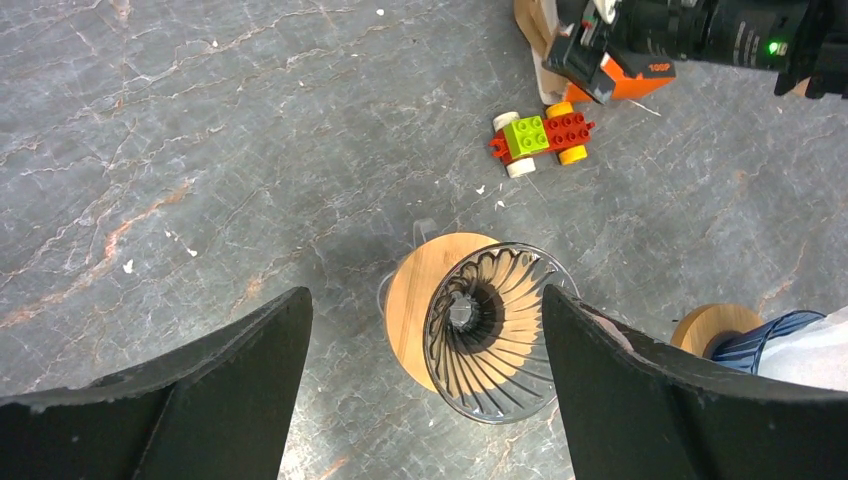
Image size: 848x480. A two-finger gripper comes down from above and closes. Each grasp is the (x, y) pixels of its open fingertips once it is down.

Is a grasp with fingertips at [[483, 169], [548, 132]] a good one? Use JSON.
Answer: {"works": true}

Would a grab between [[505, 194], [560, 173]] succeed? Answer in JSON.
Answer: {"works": false, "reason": "misses"}

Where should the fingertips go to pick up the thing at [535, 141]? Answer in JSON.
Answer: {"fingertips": [[497, 109], [532, 179]]}

